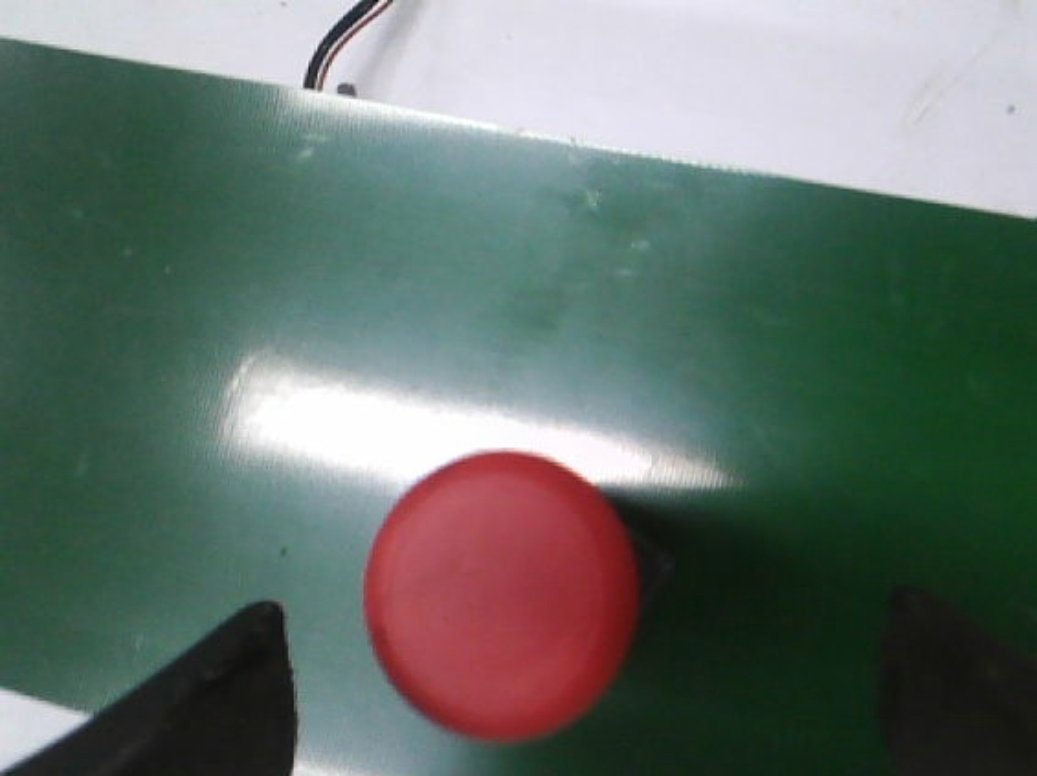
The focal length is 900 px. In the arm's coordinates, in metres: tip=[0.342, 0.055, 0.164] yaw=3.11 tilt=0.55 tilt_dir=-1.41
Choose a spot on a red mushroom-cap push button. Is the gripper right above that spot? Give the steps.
Red mushroom-cap push button: at (501, 595)
Going straight down, the gripper lands at: (604, 666)
Offset right in the picture ~ -0.013 m
Offset up in the picture ~ 0.010 m
Picture right, in the arm's axes = (cos(yaw), sin(yaw)) = (cos(3.11), sin(3.11)) = (-1.000, 0.032)
Picture up, in the arm's axes = (-sin(yaw), cos(yaw)) = (-0.032, -1.000)
Move = offset right * picture right + offset up * picture up = -0.013 * (-1.000, 0.032) + 0.010 * (-0.032, -1.000) = (0.013, -0.010) m
Goal = tip + move = (0.342, 0.055) + (0.013, -0.010) = (0.355, 0.045) m
Length of the move = sqrt(0.013**2 + (-0.010)**2) = 0.016 m
Lined up (within 0.02 m)? 0.016 < 0.02, so yes
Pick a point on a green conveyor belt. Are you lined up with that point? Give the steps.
Green conveyor belt: at (735, 331)
Going straight down, the gripper lands at: (604, 666)
Offset right in the picture ~ 0.022 m
Offset up in the picture ~ 0.065 m
Picture right, in the arm's axes = (cos(yaw), sin(yaw)) = (cos(3.11), sin(3.11)) = (-1.000, 0.032)
Picture up, in the arm's axes = (-sin(yaw), cos(yaw)) = (-0.032, -1.000)
Move = offset right * picture right + offset up * picture up = 0.022 * (-1.000, 0.032) + 0.065 * (-0.032, -1.000) = (-0.024, -0.064) m
Goal = tip + move = (0.342, 0.055) + (-0.024, -0.064) = (0.318, -0.009) m
Length of the move = sqrt((-0.024)**2 + (-0.064)**2) = 0.068 m
Lined up (within 0.02 m)? 0.068 >= 0.02, so no
